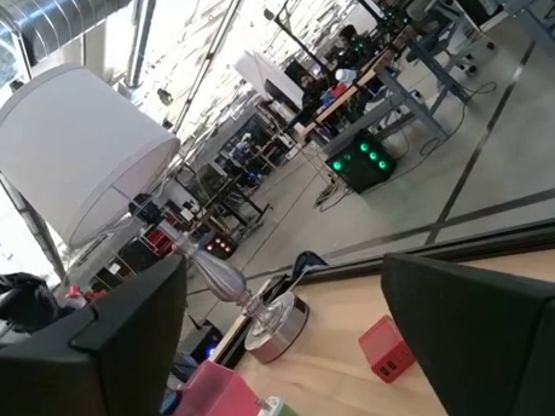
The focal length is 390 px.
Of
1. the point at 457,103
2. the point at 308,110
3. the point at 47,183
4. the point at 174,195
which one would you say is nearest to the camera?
the point at 47,183

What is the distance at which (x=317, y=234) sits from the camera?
3.914m

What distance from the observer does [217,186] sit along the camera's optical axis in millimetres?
5042

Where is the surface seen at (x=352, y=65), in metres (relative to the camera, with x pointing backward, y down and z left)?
(-3.079, -1.105, -0.578)

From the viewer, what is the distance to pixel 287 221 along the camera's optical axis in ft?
16.781

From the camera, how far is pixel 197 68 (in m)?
4.655

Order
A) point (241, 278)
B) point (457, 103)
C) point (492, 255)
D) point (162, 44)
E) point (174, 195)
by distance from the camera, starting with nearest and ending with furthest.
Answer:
1. point (492, 255)
2. point (241, 278)
3. point (457, 103)
4. point (162, 44)
5. point (174, 195)

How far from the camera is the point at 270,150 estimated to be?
16.615ft

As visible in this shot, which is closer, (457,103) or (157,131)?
(157,131)

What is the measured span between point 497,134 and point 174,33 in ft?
11.012

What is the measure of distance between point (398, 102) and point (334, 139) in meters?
0.615

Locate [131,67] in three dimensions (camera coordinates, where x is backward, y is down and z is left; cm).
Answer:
(-390.6, -144.0, 149.7)

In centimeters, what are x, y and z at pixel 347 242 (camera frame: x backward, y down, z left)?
(-319.9, 27.5, -55.7)

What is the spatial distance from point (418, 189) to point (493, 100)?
90.5cm

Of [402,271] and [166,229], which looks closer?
[402,271]

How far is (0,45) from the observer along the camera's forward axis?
2244mm

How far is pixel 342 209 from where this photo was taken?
384.2 cm

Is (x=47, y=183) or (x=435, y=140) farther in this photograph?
(x=435, y=140)

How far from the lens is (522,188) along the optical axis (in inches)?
78.36

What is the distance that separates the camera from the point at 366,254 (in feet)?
9.153

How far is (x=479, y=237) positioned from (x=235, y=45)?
15.475 ft

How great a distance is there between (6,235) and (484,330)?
17.882 feet

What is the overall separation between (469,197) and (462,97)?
1485 millimetres
